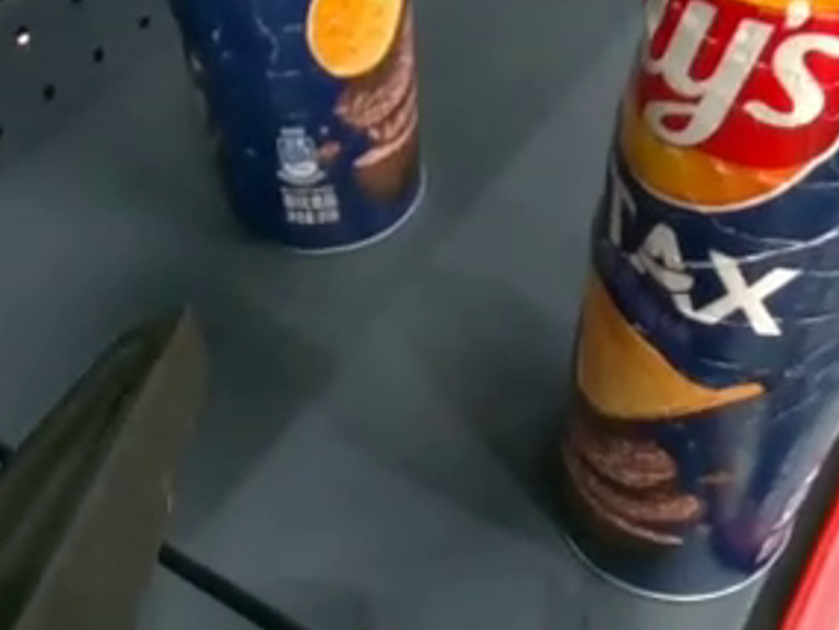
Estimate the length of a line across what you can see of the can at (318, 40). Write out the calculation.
Physical size ≈ 6.1 cm
Edge pixels: (188, 49), (411, 34)
Size in the image = √((411 - 188)² + (49 - 34)²) = 224 px
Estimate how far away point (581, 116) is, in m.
0.355
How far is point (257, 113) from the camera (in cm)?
27.0
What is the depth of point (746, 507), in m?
0.211
